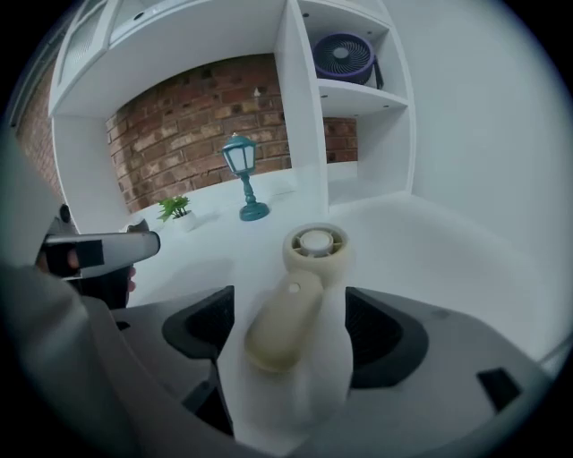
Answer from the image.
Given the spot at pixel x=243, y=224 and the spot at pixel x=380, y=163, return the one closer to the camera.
the spot at pixel x=243, y=224
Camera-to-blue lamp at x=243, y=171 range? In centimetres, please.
26 centimetres
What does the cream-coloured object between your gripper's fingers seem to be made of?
It seems to be made of plastic.
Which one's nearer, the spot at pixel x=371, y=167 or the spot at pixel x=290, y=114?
the spot at pixel x=290, y=114
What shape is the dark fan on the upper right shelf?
The fan is round.
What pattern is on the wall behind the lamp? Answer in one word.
Brick
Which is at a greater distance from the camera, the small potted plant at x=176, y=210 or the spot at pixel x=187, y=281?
the small potted plant at x=176, y=210
